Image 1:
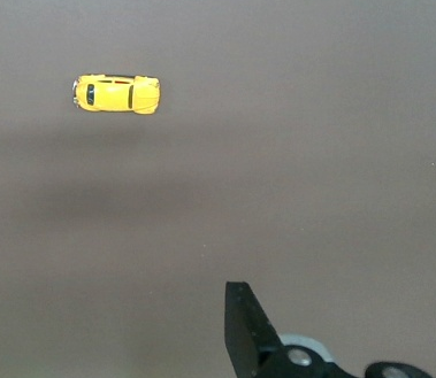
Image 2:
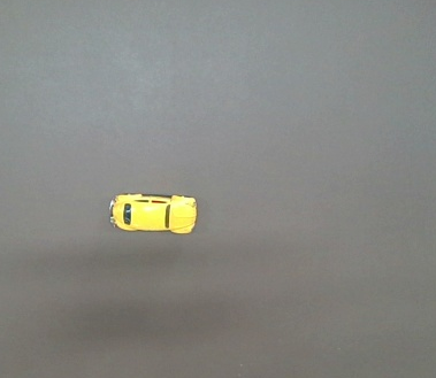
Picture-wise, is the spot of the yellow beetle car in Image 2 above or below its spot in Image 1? below
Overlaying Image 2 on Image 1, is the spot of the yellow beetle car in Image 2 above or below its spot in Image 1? below
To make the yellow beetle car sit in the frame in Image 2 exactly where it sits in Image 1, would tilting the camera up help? no
